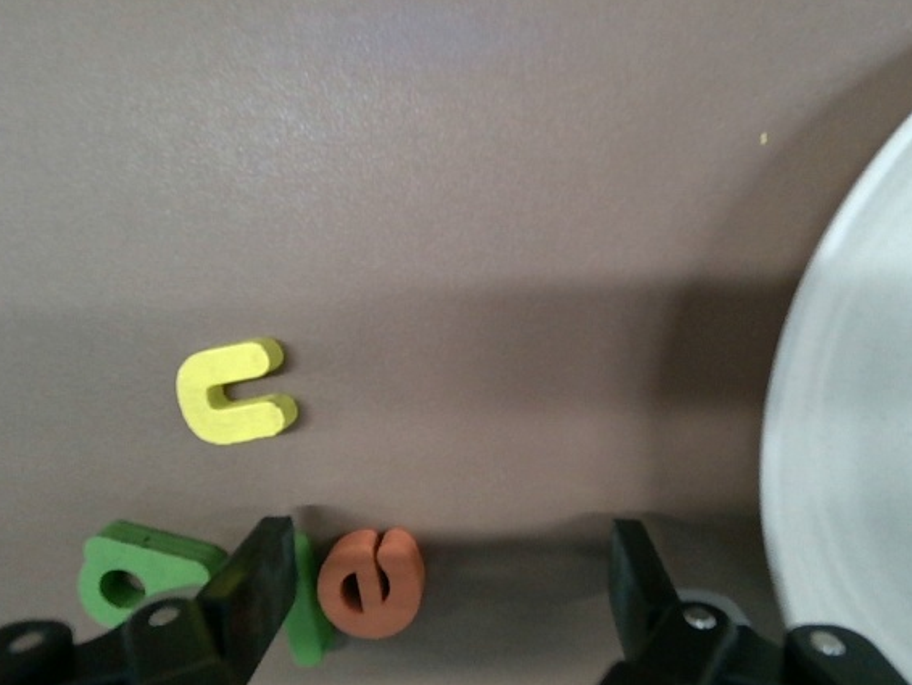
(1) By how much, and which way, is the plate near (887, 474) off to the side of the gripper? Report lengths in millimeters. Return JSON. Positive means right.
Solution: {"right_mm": 99}
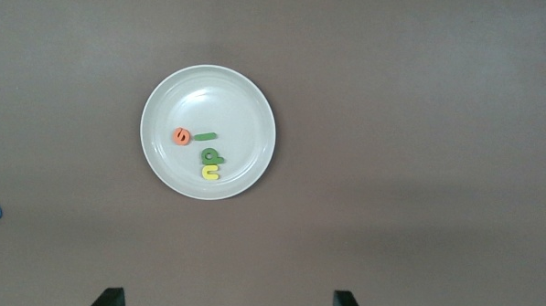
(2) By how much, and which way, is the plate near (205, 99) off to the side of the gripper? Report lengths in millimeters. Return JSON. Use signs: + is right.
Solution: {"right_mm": -61}
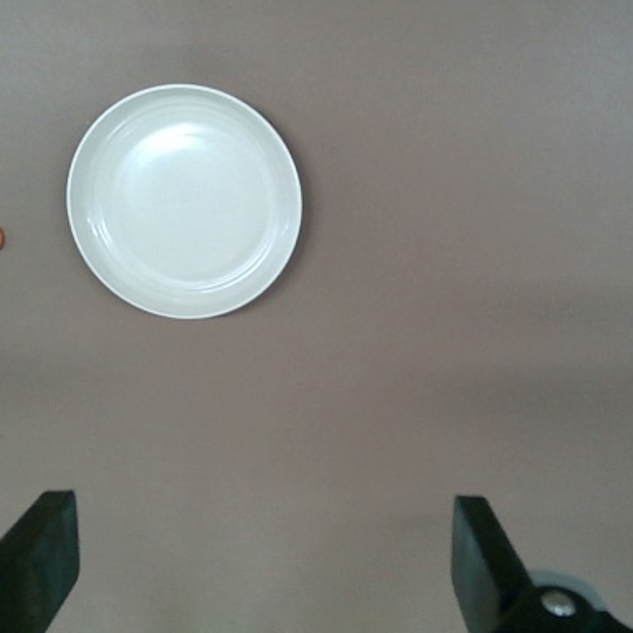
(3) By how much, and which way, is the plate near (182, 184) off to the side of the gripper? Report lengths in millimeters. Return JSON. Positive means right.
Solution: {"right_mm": -99}
